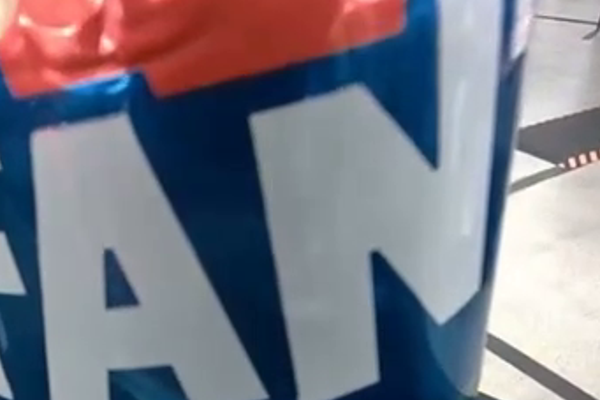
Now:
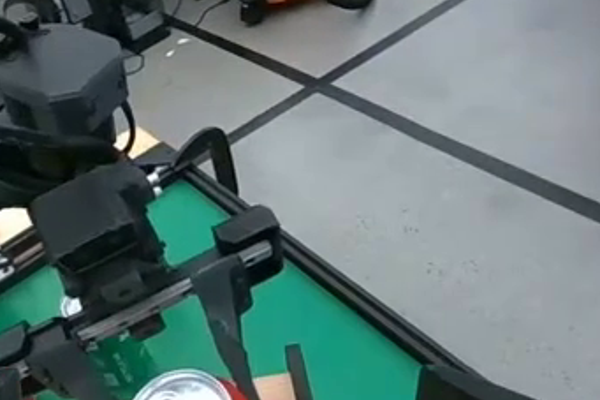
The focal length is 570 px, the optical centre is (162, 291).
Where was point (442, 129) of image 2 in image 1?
hidden
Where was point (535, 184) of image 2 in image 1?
[575, 393]
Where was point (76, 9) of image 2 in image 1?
hidden
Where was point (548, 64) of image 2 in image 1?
[586, 271]
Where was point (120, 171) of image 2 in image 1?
moved
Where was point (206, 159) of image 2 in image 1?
hidden
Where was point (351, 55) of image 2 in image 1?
hidden
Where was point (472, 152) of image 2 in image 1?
[508, 347]
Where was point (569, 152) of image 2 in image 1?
out of view
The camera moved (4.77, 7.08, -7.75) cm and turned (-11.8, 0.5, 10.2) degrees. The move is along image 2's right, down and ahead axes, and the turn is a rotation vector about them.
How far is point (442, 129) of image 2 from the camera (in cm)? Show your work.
Same point in image 1: hidden, so can't triangulate
Depth by eye ≈ 201.1 cm
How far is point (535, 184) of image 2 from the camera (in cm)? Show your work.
Same point in image 1: (575, 393)
Lens distortion: too large to triangulate
Depth by eye ≈ 174.2 cm
